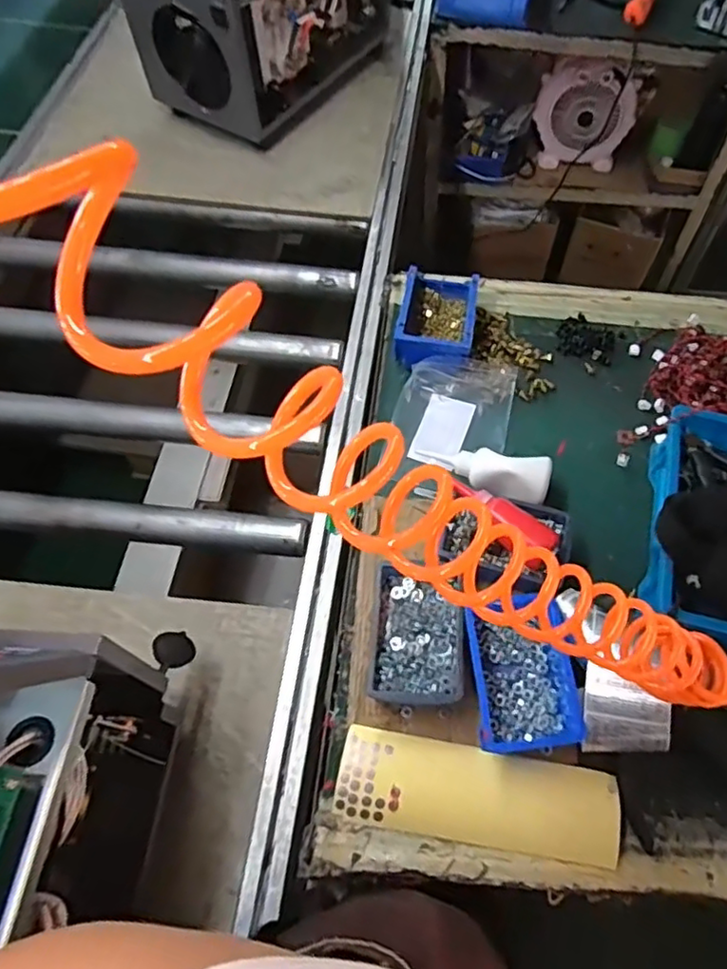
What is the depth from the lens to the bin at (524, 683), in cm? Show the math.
Edge pixels: (505, 628), (505, 754)
Actual span parallel to the image plane ≈ 13.0 cm
Span in pixels = 754 - 628 = 126 px
Focal length ≈ 620 px
Distance = focal length * actual span / span in pixels = 620 * 13.0 / 126 = 64.0 cm
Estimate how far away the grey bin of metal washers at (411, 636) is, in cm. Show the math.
Edge pixels: (389, 566), (389, 704)
Actual span parallel to the image plane ≈ 14.6 cm
Span in pixels = 704 - 566 = 138 px
Distance = focal length * actual span / span in pixels = 620 * 14.6 / 138 = 65.6 cm
